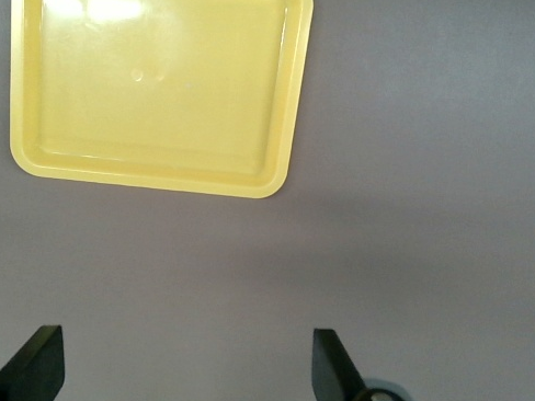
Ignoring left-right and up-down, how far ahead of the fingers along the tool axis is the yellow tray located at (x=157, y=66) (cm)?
37.0
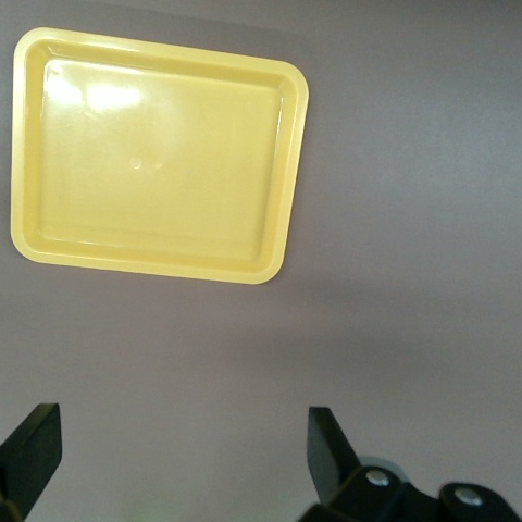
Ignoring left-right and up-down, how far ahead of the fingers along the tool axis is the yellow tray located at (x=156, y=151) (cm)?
37.4
